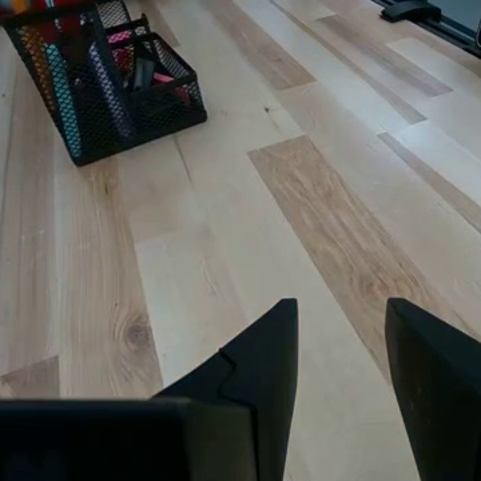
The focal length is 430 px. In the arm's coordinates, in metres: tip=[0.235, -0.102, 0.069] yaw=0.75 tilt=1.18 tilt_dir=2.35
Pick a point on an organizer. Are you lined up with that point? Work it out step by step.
Organizer: at (116, 82)
Where the gripper would land if lowered vertically: (346, 451)
Error right in the picture: about -0.144 m
Error up in the picture: about 0.231 m
Picture right, in the arm's axes = (cos(yaw), sin(yaw)) = (cos(0.75), sin(0.75)) = (0.732, 0.682)
Picture up, in the arm's axes = (-sin(yaw), cos(yaw)) = (-0.682, 0.732)
Move = error right * picture right + error up * picture up = -0.144 * (0.732, 0.682) + 0.231 * (-0.682, 0.732) = (-0.263, 0.071) m
New position = tip + move = (0.235, -0.102) + (-0.263, 0.071) = (-0.028, -0.031) m
Length of the move = sqrt((-0.263)^2 + 0.071^2) = 0.272 m
Lined up (within 0.02 m)? 0.272 >= 0.02, so no
